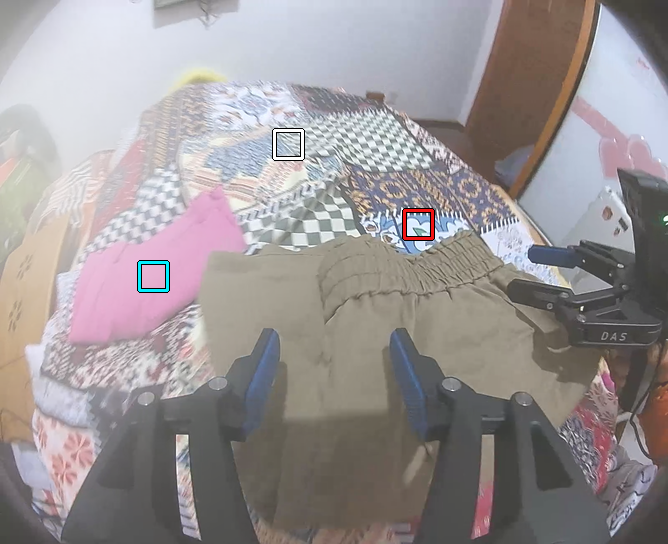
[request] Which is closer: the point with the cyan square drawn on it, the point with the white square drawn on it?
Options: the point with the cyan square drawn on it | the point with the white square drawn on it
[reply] the point with the cyan square drawn on it
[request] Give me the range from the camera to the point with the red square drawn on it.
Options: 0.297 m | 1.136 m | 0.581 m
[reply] 0.297 m
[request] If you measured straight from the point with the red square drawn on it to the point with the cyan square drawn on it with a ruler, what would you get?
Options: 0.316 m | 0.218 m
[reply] 0.316 m
